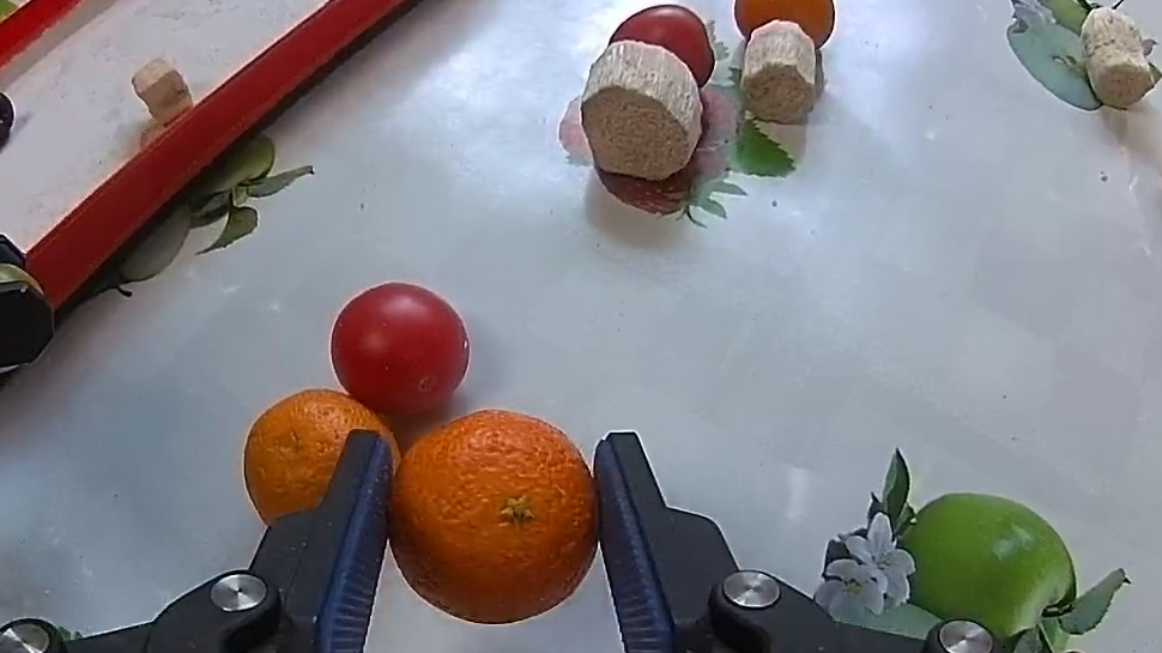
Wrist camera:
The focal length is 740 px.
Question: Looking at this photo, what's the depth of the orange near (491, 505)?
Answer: Around 4.1 inches.

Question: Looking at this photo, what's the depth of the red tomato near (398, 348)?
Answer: Around 6.4 inches.

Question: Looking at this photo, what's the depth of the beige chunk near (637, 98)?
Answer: Around 7.8 inches.

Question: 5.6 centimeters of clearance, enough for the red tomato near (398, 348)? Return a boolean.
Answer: True

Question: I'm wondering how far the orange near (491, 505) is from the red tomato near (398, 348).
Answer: Around 2.5 inches.

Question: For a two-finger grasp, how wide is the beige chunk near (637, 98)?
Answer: Around 1.3 inches.

